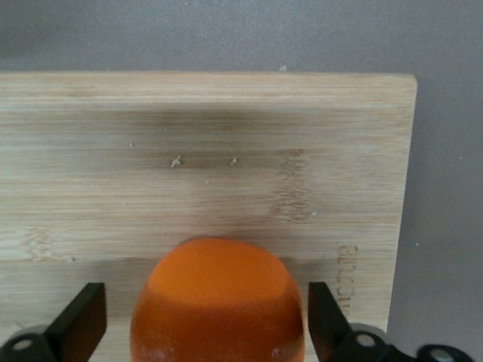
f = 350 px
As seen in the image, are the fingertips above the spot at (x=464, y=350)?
Yes.

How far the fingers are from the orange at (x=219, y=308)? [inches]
The orange at (x=219, y=308) is located 1.5 inches from the end effector's fingertips.

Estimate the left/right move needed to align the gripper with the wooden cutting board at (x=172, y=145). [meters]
The left-right offset of the wooden cutting board at (x=172, y=145) with respect to the end effector is 0.016 meters left.

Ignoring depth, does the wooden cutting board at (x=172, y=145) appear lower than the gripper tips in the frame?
No.

